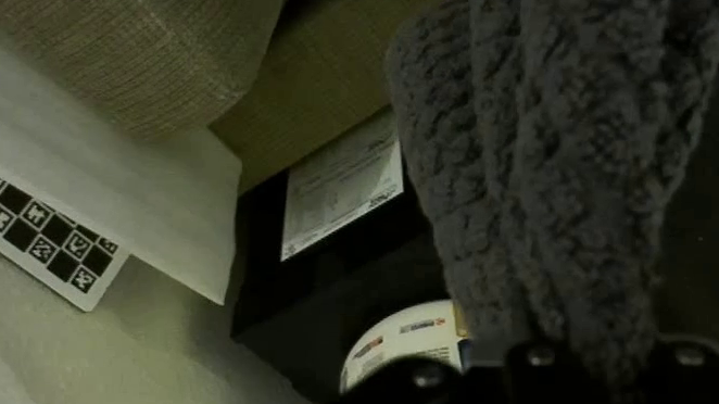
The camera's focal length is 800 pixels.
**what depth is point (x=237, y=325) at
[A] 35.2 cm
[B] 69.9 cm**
B

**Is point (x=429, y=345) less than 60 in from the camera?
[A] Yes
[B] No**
A

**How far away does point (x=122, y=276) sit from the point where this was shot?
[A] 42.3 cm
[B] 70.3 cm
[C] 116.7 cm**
B

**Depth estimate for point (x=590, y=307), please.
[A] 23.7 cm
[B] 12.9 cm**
B

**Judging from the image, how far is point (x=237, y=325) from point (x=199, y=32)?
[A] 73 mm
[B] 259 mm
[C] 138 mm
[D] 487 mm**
B

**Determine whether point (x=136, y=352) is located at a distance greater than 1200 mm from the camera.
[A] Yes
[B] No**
B

